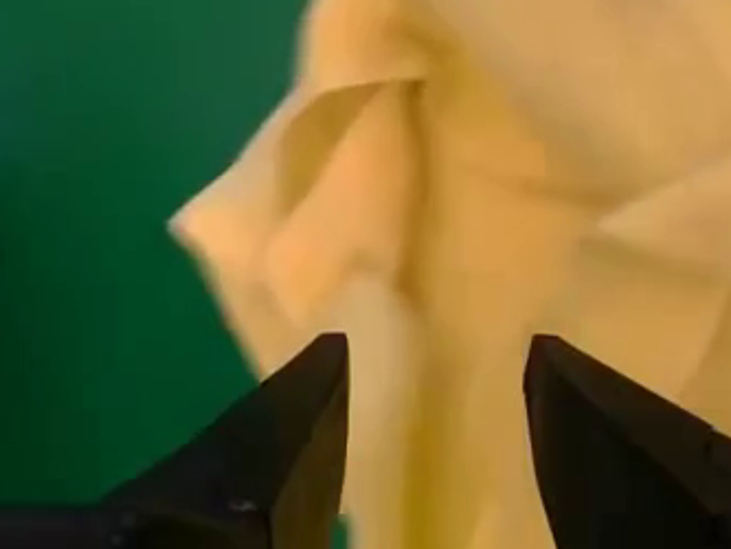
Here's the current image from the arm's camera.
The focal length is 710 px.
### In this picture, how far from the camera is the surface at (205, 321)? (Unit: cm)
Around 27.0 centimeters.

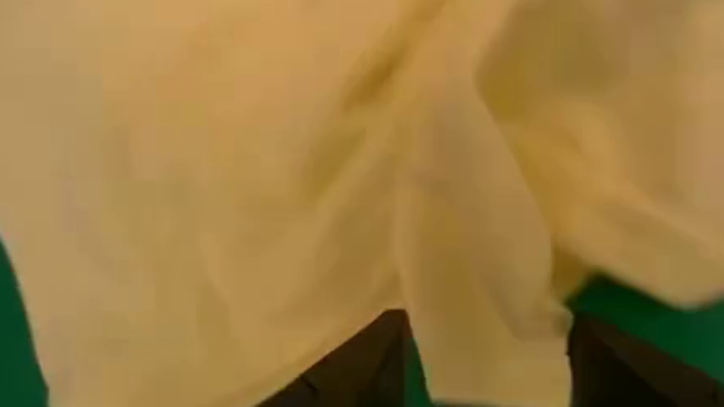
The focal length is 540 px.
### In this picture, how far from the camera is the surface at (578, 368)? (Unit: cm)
Around 9.0 centimeters.

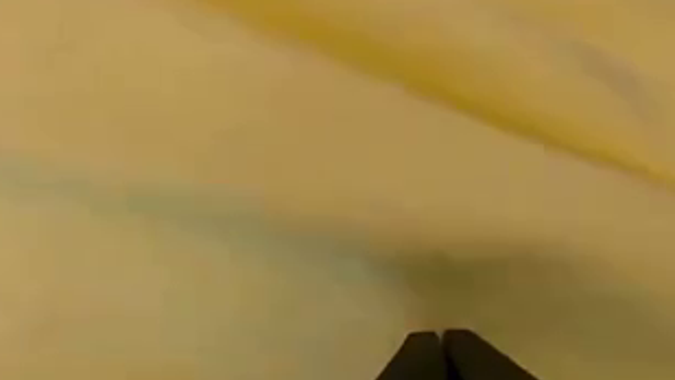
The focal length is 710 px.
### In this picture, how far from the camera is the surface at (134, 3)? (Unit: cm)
Around 13.1 centimeters.

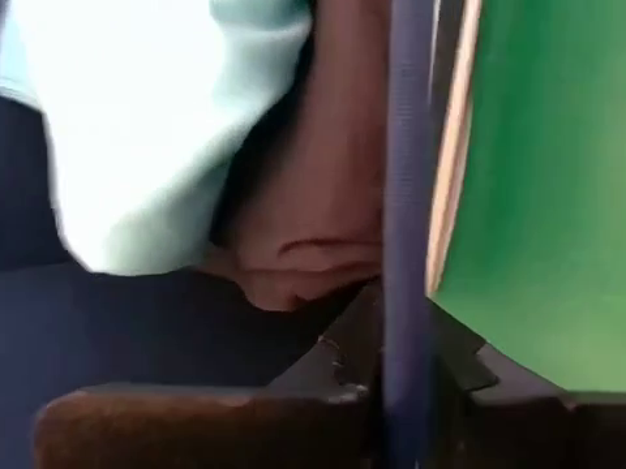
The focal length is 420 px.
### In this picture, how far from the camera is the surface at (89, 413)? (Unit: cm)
Around 3.7 centimeters.

